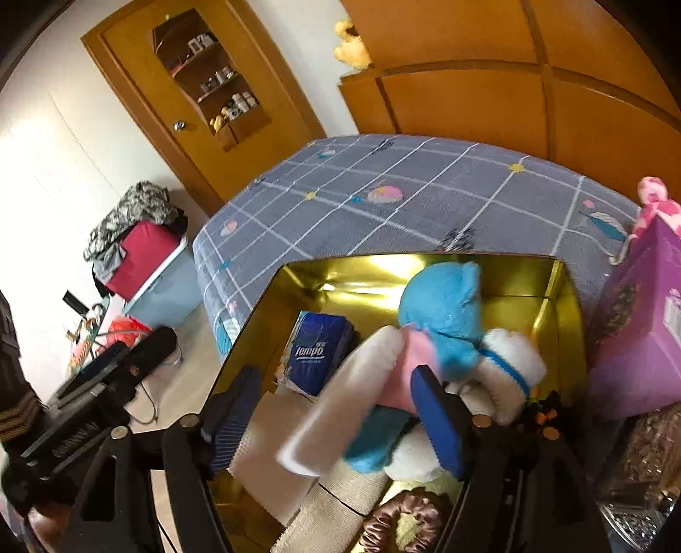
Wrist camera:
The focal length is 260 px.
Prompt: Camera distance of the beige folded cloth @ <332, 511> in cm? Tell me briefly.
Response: It's roughly 13 centimetres from the lens.

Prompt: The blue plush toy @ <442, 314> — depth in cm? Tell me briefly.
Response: Its depth is about 15 centimetres.

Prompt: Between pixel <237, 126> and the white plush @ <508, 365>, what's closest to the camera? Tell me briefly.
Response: That's the white plush @ <508, 365>.

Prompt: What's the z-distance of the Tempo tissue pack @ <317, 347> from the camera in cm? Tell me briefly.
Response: The camera is 21 centimetres from the Tempo tissue pack @ <317, 347>.

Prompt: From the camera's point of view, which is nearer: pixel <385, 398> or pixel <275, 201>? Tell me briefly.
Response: Pixel <385, 398> is closer.

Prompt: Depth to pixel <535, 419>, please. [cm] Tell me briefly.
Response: Somewhere near 11 centimetres.

